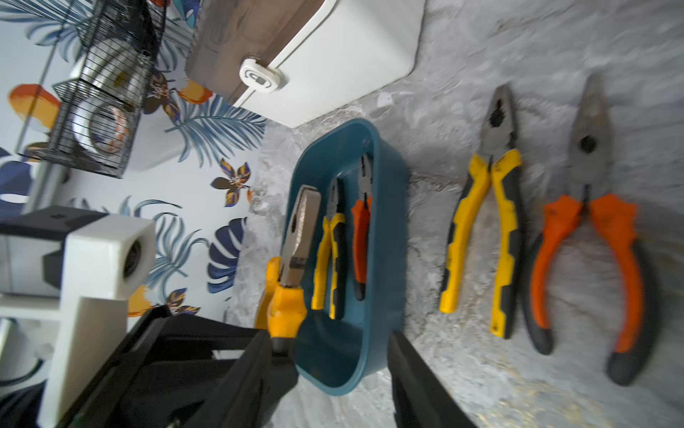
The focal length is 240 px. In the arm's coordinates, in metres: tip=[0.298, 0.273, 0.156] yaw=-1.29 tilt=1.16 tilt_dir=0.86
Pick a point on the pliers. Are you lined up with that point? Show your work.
Pliers: at (587, 195)
Where the gripper would land if lowered vertically: (484, 336)
Offset right in the picture ≈ 0.080 m
Offset up in the picture ≈ 0.075 m
Picture right, in the arm's axes = (cos(yaw), sin(yaw)) = (cos(-1.29), sin(-1.29)) = (0.277, -0.961)
Picture up, in the arm's axes = (-sin(yaw), cos(yaw)) = (0.961, 0.277)
Move = offset right · picture right + offset up · picture up = 0.080 · (0.277, -0.961) + 0.075 · (0.961, 0.277) = (0.094, -0.056) m
New position = tip + move = (0.298, 0.273) + (0.094, -0.056) = (0.392, 0.217) m
Length of the move = √(0.094² + (-0.056)²) = 0.109 m
Lined up (within 0.02 m)? 0.109 ≥ 0.02, so no
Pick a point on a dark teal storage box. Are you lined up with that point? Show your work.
Dark teal storage box: at (340, 352)
Where the gripper would land if lowered vertically: (484, 336)
Offset right in the picture ≈ -0.153 m
Offset up in the picture ≈ -0.021 m
Picture right, in the arm's axes = (cos(yaw), sin(yaw)) = (cos(-1.29), sin(-1.29)) = (0.277, -0.961)
Picture up, in the arm's axes = (-sin(yaw), cos(yaw)) = (0.961, 0.277)
Move = offset right · picture right + offset up · picture up = -0.153 · (0.277, -0.961) + (-0.021) · (0.961, 0.277) = (-0.063, 0.141) m
New position = tip + move = (0.298, 0.273) + (-0.063, 0.141) = (0.235, 0.414) m
Length of the move = √((-0.063)² + 0.141²) = 0.154 m
Lined up (within 0.02 m)? 0.154 ≥ 0.02, so no
